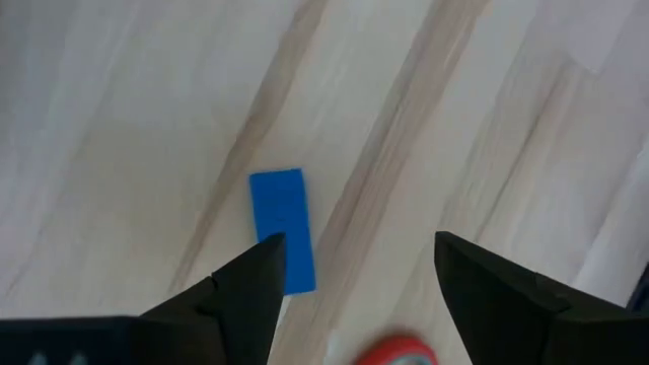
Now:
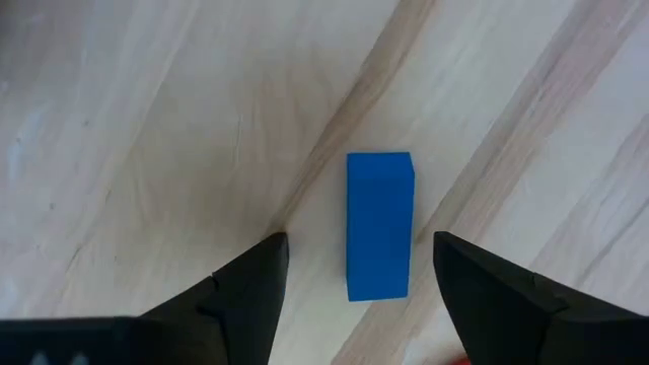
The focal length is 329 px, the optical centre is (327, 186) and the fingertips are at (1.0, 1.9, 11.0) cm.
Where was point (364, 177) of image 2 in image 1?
[266, 192]
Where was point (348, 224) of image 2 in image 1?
[259, 231]
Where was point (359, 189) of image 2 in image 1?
[261, 200]
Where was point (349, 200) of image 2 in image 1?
[255, 210]
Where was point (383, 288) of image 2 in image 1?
[295, 282]
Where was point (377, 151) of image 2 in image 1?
[274, 170]
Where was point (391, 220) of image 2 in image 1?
[293, 223]
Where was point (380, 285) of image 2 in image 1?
[294, 281]
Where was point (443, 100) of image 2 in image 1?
[325, 121]
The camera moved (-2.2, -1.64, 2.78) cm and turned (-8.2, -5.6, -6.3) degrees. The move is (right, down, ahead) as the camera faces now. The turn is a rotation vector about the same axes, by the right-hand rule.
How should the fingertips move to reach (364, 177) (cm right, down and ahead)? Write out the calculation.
In image 1: (266, 192)
Lens distortion: small
Without the rotation = (266, 192) rotated by (8.2, 5.6, 6.3) degrees = (301, 140)
Disparity in x = 301 − 364 = -63 px
Pixels from centre = 301 − 327 = -26 px
Depth = (focal length × move right − pixels from centre × move ahead) ÷ disparity = (329 × (-2.2) − (-26) × 2.78) ÷ (-63) = (-723.8 − (-72.28)) ÷ (-63) = -651.52 ÷ (-63) = 10.3 cm
Right of the camera = (x − centre x) × depth ÷ focal length = (364 − 327) × 10.3 ÷ 329 = 1.2 cm
Down from the camera = (y − centre y) × depth ÷ focal length = (177 − 186) × 10.3 ÷ 329 = -0.3 cm
Offset = (right, down, depth) − fingertips = (1.2, -0.3, 10.3) − (1.0, 1.9, 11.0) = (0.2, -2.2, -0.7) cm
Between the fingers? no
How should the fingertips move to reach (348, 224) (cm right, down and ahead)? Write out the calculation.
In image 1: (259, 231)
Lens distortion: small
Without the rotation = (259, 231) rotated by (8.2, 5.6, 6.3) degrees = (291, 178)
Disparity in x = 291 − 348 = -57 px
Pixels from centre = 291 − 327 = -36 px
Depth = (focal length × move right − pixels from centre × move ahead) ÷ disparity = (329 × (-2.2) − (-36) × 2.78) ÷ (-57) = (-723.8 − (-100.08)) ÷ (-57) = -623.72 ÷ (-57) = 10.9 cm
Right of the camera = (x − centre x) × depth ÷ focal length = (348 − 327) × 10.9 ÷ 329 = 0.7 cm
Down from the camera = (y − centre y) × depth ÷ focal length = (224 − 186) × 10.9 ÷ 329 = 1.3 cm
Offset = (right, down, depth) − fingertips = (0.7, 1.3, 10.9) − (1.0, 1.9, 11.0) = (-0.3, -0.6, -0.1) cm
Between the fingers? yes
